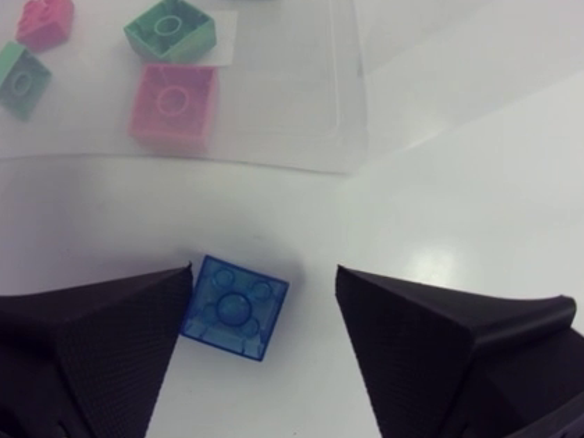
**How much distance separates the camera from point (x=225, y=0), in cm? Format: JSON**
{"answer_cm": 14.6}

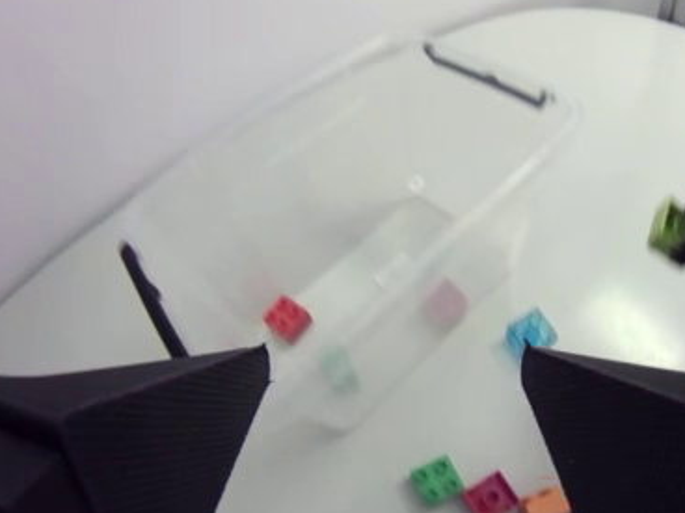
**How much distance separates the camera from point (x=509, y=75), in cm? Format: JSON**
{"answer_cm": 27.5}

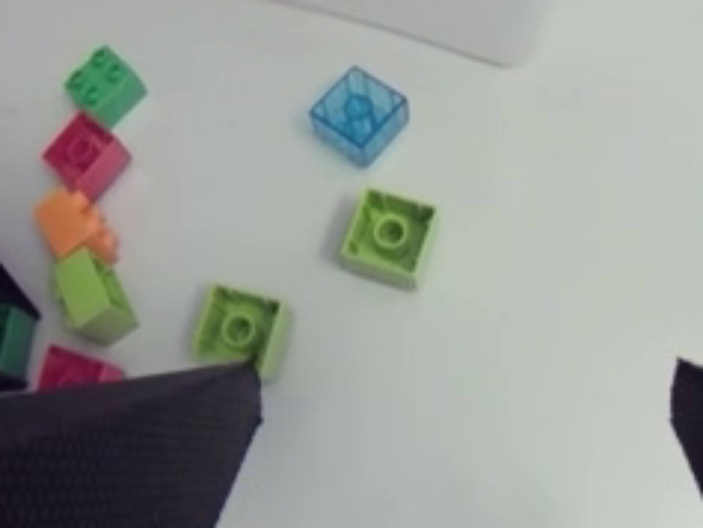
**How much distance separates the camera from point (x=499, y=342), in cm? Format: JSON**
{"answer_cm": 27.0}

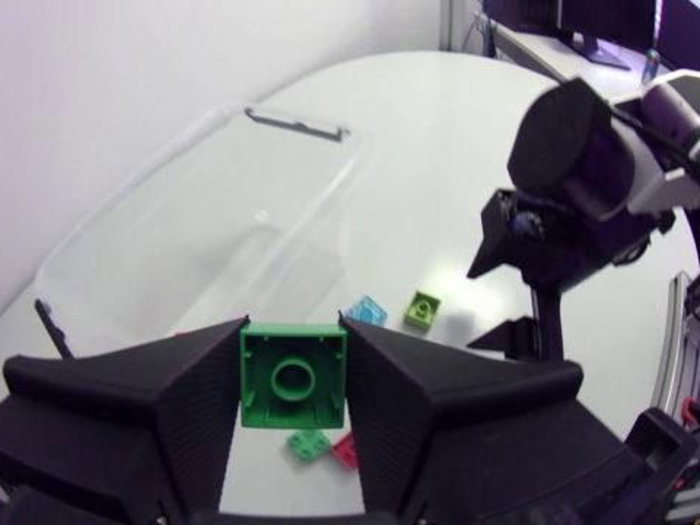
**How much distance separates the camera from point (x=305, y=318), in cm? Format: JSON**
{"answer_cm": 35.9}

